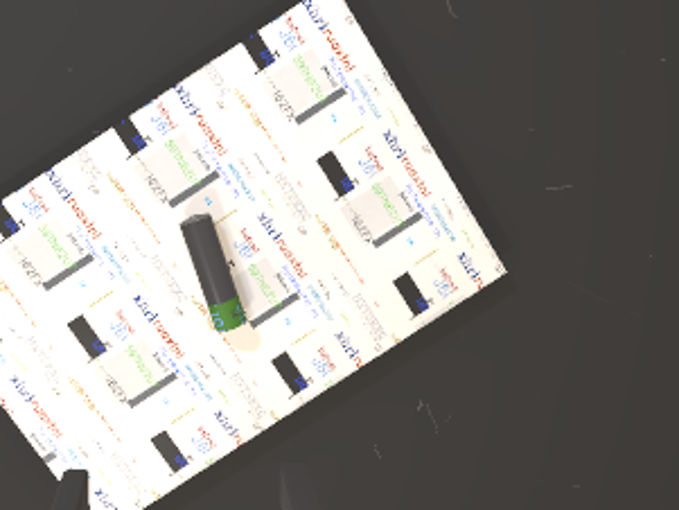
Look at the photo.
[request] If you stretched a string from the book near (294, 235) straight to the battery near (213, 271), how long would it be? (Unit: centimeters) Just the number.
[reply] 4.2
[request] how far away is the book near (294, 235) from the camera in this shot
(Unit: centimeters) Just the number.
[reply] 32.7
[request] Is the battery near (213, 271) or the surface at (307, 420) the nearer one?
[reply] battery near (213, 271)
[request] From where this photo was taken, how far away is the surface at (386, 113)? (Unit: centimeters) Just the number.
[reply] 32.5
